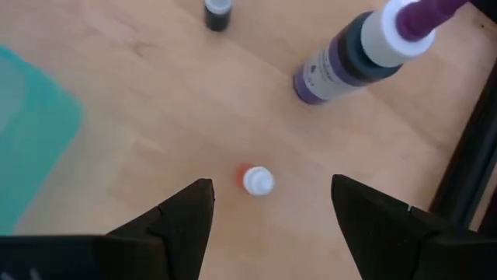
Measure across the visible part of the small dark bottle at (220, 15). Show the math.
Real size ~ 1.7 cm
Endpoints: (205, 15), (230, 15)
Size in the image = 230 - 205 = 25 px
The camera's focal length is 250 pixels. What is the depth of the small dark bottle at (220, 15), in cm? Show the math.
Depth = focal length * real size / size in the image = 250 * 1.7 / 25 = 17.0 cm
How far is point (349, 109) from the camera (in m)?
0.201
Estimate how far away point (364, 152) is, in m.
0.203
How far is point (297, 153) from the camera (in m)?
0.191
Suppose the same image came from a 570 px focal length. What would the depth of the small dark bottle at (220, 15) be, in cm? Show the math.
Depth = focal length * real size / size in the image = 570 * 1.7 / 25 = 38.8 cm
